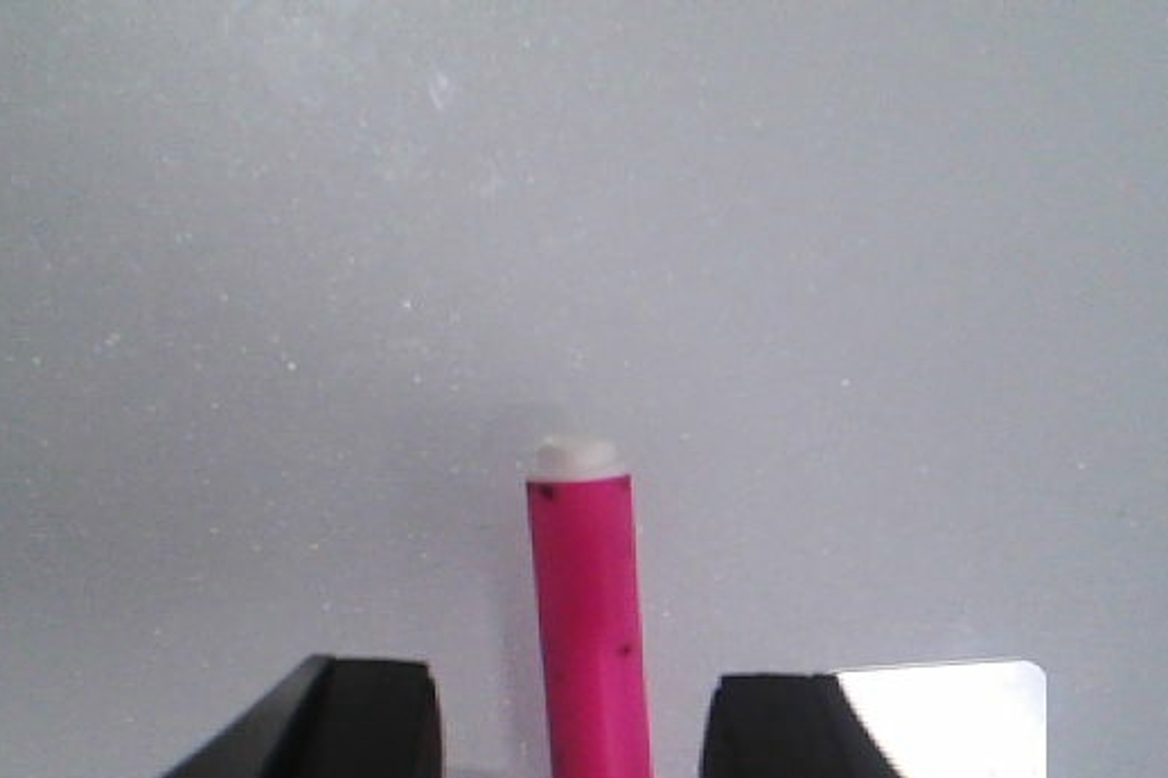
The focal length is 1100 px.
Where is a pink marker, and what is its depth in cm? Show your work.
Position in the image: (580, 494)
Edge pixels: (552, 742), (648, 734)
Size in pixels = sqrt((648 - 552)^2 + (742 - 734)^2) = 96 px
Physical size ≈ 1.5 cm
Distance from the camera = focal length * physical size / size in pixels = 1100 * 1.5 / 96 = 17.2 cm
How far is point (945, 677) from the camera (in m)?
0.181
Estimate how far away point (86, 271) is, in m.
0.165
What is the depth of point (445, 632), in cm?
17.3
